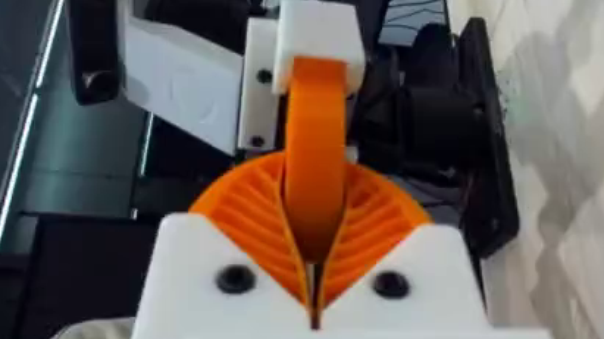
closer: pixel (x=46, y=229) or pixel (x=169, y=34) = pixel (x=169, y=34)
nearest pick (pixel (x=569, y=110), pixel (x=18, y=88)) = pixel (x=569, y=110)
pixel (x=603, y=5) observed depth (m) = 0.295
